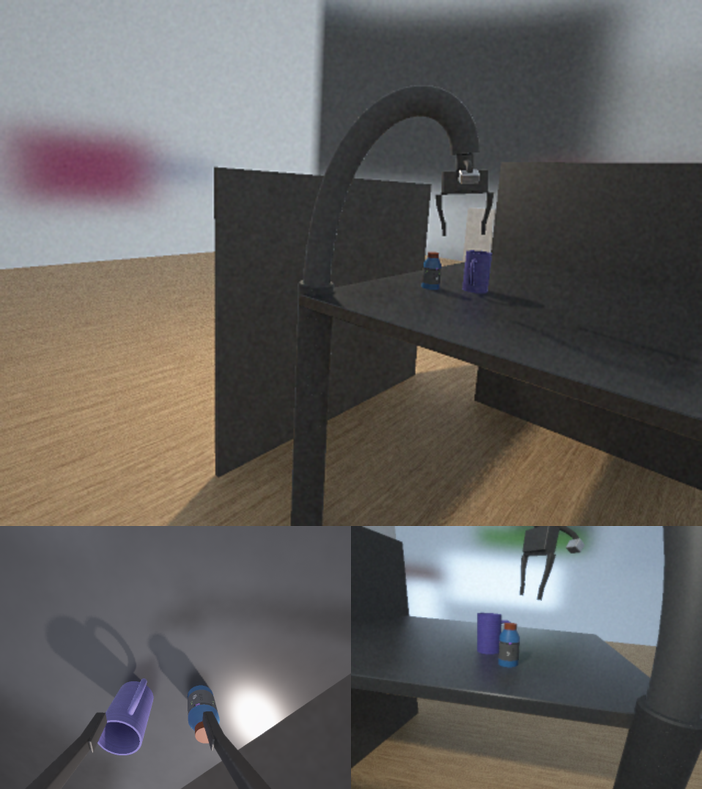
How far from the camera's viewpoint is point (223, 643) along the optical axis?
294 mm

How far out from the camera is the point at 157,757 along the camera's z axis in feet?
1.307

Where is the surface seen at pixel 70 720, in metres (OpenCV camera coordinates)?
(-0.227, 0.138, 0.369)

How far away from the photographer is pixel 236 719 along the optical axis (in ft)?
1.143

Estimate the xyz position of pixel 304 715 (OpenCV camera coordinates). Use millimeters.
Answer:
(498, 226, 684)

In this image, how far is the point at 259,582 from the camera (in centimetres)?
26.1

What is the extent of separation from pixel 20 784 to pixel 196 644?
643 mm

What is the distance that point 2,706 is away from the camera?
36.3 centimetres

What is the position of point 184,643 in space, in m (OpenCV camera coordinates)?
(0.016, -0.021, 0.297)

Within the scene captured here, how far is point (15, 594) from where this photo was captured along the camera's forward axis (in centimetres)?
28.0

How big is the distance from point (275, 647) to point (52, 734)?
0.493m

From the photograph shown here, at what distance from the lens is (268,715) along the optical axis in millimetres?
341

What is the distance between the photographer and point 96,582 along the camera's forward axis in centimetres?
27.0

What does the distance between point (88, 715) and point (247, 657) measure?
332 mm

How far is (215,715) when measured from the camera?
26.0 cm
